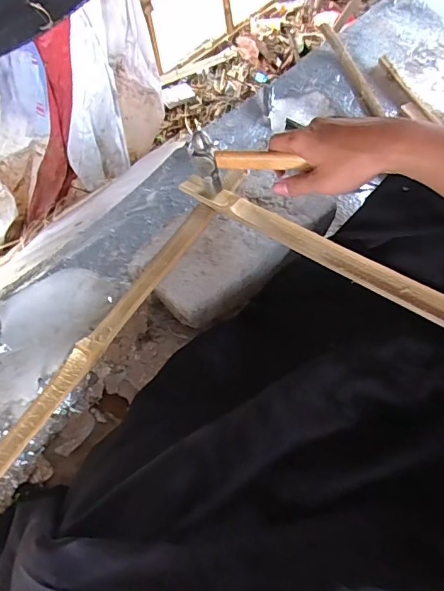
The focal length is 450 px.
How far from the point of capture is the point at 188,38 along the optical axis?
5.135ft

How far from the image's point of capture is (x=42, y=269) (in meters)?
0.64

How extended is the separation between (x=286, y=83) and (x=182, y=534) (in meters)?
0.70

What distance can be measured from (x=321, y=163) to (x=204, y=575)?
337 millimetres

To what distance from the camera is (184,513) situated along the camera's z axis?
29.8 cm

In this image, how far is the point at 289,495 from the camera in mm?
333

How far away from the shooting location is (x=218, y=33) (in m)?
1.51

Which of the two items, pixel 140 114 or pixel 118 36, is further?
pixel 140 114

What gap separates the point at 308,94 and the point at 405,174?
0.40 m

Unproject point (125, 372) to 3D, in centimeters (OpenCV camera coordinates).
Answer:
(-11.6, 9.3, 55.3)

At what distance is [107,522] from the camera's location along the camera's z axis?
0.982ft

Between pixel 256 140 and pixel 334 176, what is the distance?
321 mm

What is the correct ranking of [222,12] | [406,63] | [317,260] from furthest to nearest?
[222,12], [406,63], [317,260]

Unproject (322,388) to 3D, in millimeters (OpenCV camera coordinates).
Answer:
(82, 75, 365)

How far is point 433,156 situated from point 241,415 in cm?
26.3

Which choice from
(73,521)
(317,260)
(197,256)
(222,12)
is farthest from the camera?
(222,12)

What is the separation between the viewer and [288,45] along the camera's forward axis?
55.00 inches

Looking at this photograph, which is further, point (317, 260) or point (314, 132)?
point (317, 260)

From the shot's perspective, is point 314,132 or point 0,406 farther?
point 0,406

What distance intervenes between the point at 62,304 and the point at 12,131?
62.4 cm

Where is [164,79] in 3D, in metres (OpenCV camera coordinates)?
(-0.181, -0.694, 1.419)

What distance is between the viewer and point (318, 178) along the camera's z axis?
1.370 ft

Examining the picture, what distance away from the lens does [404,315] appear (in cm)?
41.1
